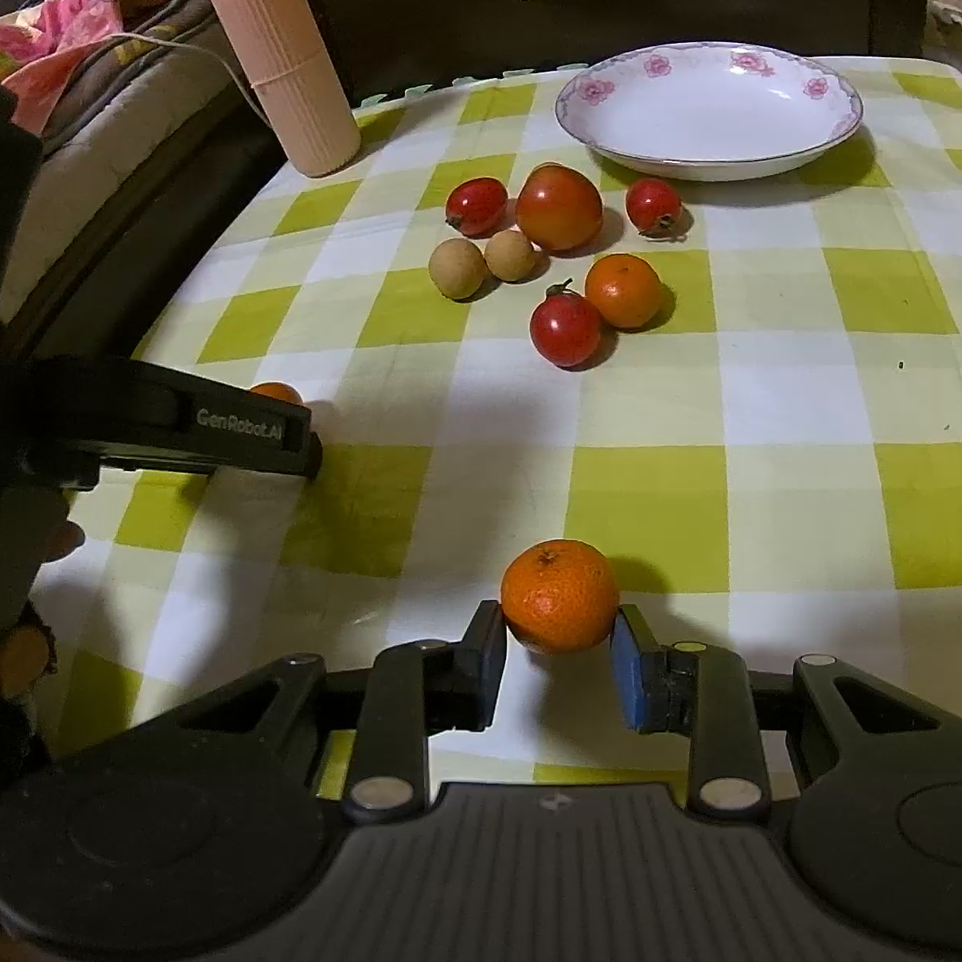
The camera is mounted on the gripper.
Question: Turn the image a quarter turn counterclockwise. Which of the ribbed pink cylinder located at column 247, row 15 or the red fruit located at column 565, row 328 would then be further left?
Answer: The ribbed pink cylinder.

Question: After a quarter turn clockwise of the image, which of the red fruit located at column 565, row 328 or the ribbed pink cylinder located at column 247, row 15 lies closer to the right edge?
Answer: The ribbed pink cylinder.

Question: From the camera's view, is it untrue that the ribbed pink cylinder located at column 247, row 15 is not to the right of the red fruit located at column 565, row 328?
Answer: No.

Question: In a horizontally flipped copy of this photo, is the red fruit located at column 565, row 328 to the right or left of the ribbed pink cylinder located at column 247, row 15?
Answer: Left.

